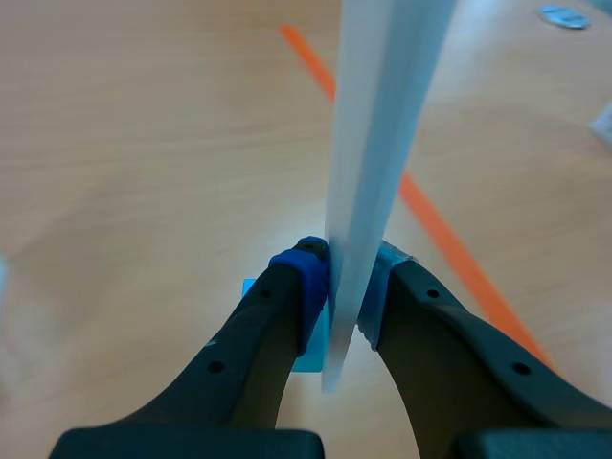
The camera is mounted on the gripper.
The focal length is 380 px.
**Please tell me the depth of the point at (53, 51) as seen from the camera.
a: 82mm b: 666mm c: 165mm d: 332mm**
d: 332mm

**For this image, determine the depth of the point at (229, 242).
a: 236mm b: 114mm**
a: 236mm

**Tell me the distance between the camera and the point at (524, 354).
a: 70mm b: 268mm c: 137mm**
a: 70mm

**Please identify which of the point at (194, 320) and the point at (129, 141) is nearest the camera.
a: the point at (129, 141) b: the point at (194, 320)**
b: the point at (194, 320)

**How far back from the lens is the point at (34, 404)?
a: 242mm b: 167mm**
b: 167mm

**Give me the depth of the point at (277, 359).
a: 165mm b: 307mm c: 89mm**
c: 89mm

